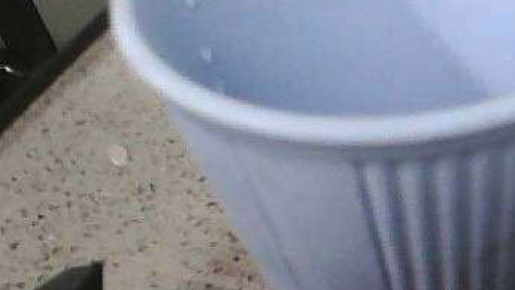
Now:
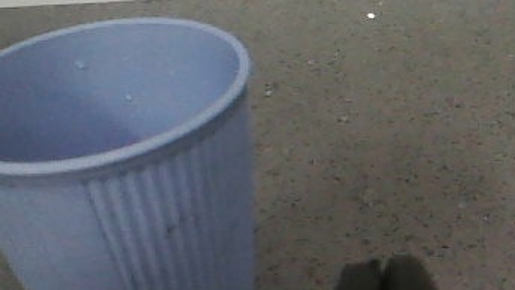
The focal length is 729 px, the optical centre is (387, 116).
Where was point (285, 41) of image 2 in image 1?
out of view
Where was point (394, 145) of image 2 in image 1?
out of view
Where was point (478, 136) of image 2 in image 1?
out of view
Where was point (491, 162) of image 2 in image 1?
out of view
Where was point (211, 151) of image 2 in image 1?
out of view
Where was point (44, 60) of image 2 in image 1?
out of view
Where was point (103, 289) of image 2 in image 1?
out of view
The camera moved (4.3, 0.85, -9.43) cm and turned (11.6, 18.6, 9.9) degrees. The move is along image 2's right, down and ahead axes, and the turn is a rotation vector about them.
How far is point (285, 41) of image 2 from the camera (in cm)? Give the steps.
Match in image 1: out of view, so can't triangulate
Depth by eye ≈ 45.9 cm
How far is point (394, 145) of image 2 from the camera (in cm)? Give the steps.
Match in image 1: out of view, so can't triangulate
Depth by eye ≈ 35.7 cm
